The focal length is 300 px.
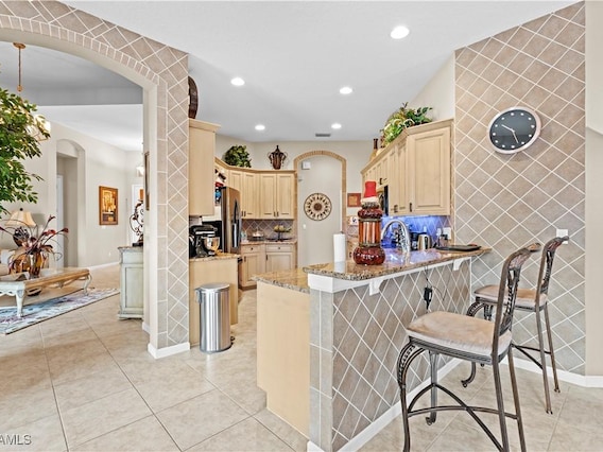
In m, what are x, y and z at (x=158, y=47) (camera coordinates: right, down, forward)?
(-1.35, -1.69, 2.86)

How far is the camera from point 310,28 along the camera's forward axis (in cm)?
269

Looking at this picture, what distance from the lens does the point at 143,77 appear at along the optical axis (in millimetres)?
2775

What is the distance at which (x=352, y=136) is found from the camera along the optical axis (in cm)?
649

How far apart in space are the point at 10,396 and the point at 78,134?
6475mm

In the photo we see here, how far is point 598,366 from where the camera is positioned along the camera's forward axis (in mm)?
2404

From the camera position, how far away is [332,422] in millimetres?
1560

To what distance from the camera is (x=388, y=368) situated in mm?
1904

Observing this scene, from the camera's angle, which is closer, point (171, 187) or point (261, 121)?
point (171, 187)

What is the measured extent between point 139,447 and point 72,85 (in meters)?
4.98

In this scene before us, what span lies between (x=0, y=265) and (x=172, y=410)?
493 centimetres

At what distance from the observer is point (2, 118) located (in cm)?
230

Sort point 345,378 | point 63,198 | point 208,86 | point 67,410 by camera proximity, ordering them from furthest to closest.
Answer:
point 63,198, point 208,86, point 67,410, point 345,378

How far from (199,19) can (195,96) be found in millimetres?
927

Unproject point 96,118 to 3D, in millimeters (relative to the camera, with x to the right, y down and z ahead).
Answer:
(-3897, -2044, 5718)

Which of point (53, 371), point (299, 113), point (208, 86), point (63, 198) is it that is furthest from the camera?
point (63, 198)

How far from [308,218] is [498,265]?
14.9 feet

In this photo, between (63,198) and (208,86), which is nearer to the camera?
(208,86)

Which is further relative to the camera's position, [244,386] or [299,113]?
[299,113]

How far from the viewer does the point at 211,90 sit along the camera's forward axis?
4077mm

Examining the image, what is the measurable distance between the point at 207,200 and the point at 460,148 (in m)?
2.65

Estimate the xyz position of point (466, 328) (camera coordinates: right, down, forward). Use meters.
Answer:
(0.85, 0.53, 1.59)

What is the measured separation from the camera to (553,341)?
8.42ft
